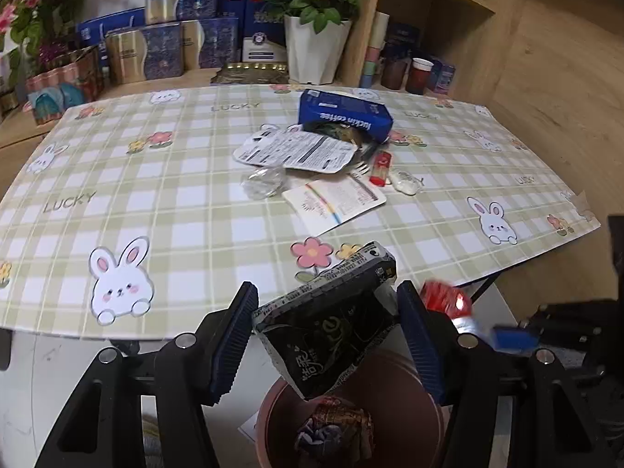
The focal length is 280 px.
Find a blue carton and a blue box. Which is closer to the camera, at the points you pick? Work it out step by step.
Blue carton: pixel (318, 106), depth ≈ 41.3 cm
Blue box: pixel (264, 35), depth ≈ 76.7 cm
Comparison: 41.3 < 76.7
Answer: blue carton
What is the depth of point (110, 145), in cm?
36.2
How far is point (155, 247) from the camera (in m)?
0.250
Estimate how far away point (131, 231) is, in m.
0.257
